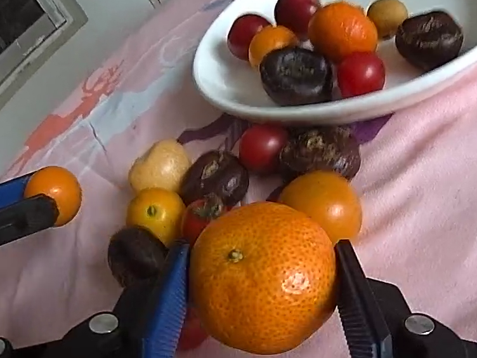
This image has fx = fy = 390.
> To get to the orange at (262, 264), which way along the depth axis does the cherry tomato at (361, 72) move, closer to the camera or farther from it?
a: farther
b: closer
b
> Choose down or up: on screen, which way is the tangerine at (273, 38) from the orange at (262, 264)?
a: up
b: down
a
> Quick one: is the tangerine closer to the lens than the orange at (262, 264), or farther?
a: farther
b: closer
a
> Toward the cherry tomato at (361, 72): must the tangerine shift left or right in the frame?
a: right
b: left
a
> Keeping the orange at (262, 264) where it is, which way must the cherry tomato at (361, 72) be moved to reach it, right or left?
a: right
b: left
b
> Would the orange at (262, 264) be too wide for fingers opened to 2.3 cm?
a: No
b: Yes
b
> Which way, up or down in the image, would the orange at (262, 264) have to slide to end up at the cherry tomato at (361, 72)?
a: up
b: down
a
